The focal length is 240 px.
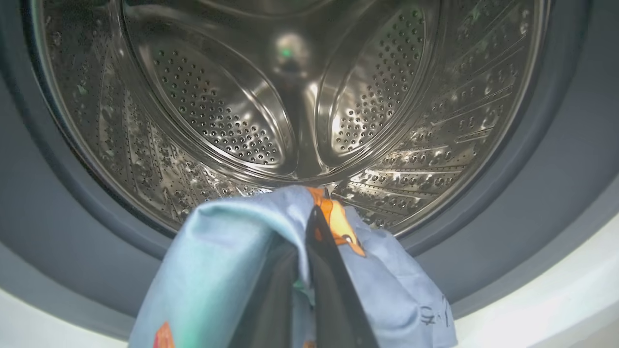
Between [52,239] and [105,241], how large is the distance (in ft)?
0.112

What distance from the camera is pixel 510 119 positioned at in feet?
0.569

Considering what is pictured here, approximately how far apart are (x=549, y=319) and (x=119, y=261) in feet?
1.051

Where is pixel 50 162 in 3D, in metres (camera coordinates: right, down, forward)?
(-0.150, -0.003, 0.131)

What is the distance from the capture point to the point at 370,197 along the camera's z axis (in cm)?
41.7

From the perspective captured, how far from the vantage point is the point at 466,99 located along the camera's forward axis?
31.6 centimetres

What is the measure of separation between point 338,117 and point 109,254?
0.367 meters

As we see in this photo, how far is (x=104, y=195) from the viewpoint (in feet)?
0.543

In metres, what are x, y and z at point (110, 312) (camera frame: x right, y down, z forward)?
(-0.110, 0.080, 0.126)

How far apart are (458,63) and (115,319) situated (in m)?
0.436

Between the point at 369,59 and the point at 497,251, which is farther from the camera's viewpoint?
the point at 369,59

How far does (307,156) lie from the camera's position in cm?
46.9

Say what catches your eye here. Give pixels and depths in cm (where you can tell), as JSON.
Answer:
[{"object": "steel drum", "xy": [217, 111]}, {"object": "grey gasket", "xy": [541, 203], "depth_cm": 14.8}]

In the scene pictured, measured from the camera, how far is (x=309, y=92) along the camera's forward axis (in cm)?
39.4

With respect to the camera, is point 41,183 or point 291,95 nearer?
point 41,183

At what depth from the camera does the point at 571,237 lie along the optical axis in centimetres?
13.0

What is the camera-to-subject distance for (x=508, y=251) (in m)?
0.160
